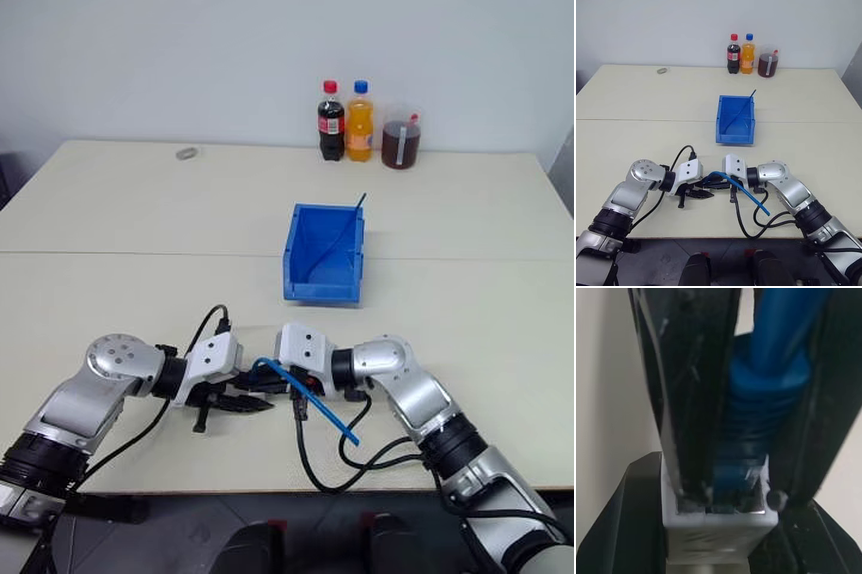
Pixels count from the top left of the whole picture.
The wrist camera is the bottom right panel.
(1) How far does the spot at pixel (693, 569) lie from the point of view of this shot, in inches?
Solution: 3.5 in
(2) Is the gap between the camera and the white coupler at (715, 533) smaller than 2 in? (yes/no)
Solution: no
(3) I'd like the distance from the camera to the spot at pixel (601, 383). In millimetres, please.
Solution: 113 mm
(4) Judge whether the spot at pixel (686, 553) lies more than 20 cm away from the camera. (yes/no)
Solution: no
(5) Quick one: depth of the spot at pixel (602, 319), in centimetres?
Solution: 12.4 cm
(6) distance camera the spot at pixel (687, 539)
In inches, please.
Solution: 2.8 in
